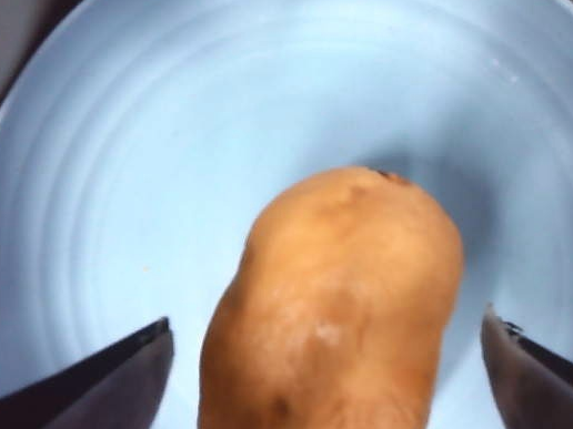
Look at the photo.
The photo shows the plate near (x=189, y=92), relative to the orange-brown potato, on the left.
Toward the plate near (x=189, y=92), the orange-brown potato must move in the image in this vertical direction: up.
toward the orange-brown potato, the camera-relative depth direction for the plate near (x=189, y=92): closer
